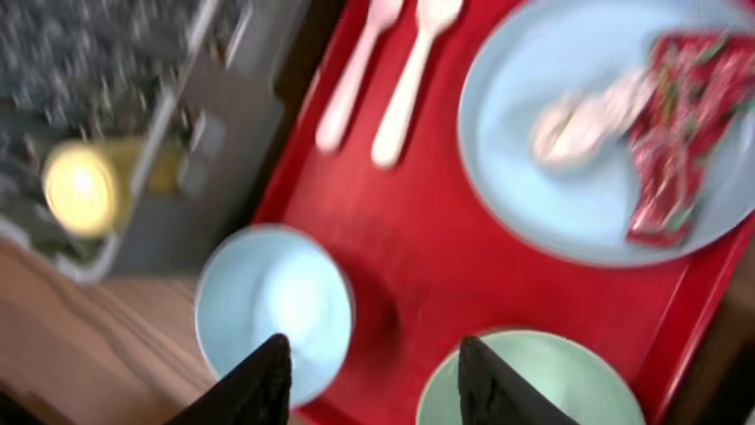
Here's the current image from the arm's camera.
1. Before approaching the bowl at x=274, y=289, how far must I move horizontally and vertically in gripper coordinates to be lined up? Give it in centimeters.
left: 8.0 centimeters, down: 11.2 centimeters
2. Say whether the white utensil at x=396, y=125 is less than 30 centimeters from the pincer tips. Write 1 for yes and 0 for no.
1
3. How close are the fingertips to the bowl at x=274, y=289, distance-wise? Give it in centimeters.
22.6 centimeters
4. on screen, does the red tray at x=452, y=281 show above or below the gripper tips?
above
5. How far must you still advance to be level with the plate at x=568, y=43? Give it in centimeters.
21.6 centimeters
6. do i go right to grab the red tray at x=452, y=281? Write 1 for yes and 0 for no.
1
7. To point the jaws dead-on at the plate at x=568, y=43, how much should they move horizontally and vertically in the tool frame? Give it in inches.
right: 5.2 inches, up: 2.7 inches
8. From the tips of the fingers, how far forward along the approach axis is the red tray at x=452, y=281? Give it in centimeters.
15.6 centimeters
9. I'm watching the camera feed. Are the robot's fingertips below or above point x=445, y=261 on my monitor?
below
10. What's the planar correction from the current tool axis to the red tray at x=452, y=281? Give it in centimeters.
right: 5.5 centimeters, down: 8.8 centimeters
